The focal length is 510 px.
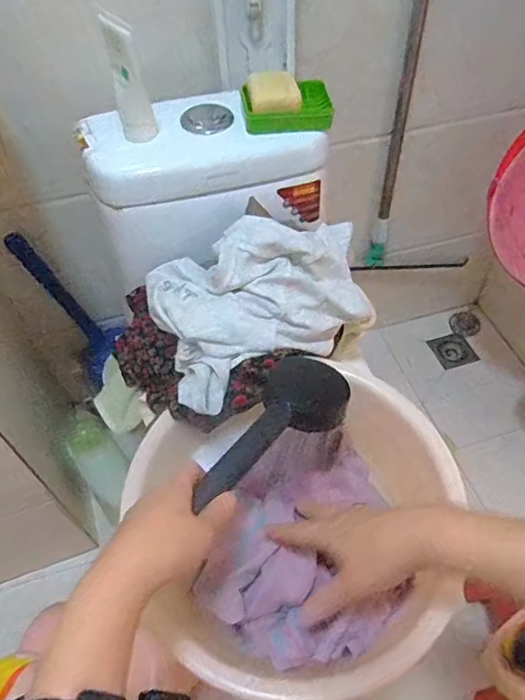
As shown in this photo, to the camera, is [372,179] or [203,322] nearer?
[203,322]

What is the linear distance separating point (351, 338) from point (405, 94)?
0.460m

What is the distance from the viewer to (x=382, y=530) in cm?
39.9

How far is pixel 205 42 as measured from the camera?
73.0cm

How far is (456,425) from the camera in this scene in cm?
122.8

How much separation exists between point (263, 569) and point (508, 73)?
0.963m

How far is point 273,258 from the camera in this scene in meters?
0.614

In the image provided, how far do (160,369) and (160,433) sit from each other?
11.7 cm

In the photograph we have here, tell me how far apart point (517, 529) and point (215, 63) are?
0.711 meters

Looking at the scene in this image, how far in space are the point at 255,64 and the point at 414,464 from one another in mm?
597

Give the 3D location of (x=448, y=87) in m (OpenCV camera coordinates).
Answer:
(0.340, -0.478, 0.939)

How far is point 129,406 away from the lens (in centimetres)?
75.4

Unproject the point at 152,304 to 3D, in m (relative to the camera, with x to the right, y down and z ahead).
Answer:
(-0.137, -0.057, 0.643)

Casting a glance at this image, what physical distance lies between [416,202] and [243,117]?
537mm

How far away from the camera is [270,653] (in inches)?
19.20

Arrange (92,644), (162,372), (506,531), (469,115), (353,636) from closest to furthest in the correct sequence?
(92,644)
(506,531)
(353,636)
(162,372)
(469,115)

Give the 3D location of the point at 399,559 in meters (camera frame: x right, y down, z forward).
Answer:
(0.105, 0.161, 0.395)

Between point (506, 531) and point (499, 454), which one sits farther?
point (499, 454)

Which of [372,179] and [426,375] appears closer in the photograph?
[372,179]

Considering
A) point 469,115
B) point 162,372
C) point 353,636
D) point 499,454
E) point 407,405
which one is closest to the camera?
point 353,636

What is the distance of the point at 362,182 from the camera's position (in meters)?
1.043

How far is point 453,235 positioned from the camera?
3.866 feet

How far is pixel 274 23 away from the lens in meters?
0.709
